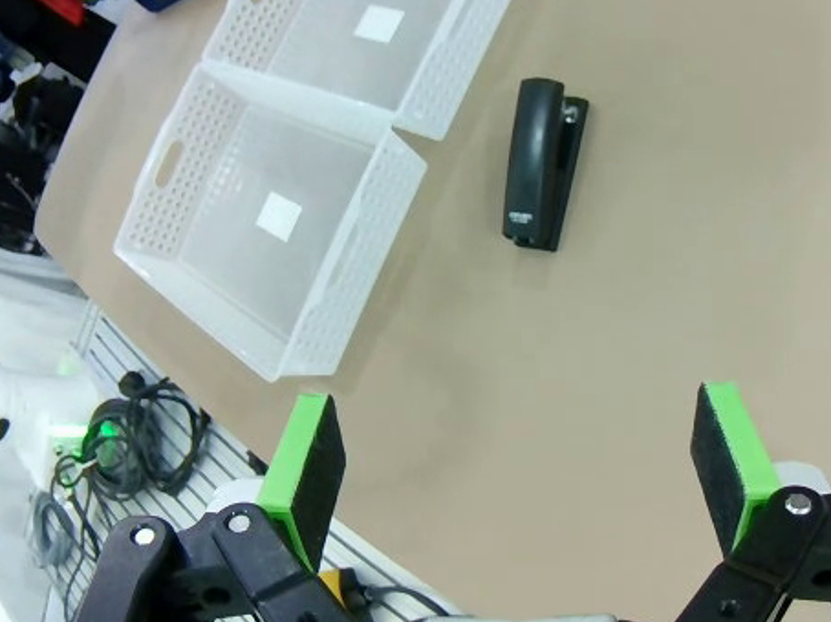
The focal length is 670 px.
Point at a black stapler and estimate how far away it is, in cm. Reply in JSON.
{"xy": [550, 119], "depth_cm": 44.8}
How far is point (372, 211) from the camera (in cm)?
49.6
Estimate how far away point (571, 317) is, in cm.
45.4
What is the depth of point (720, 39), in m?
0.465
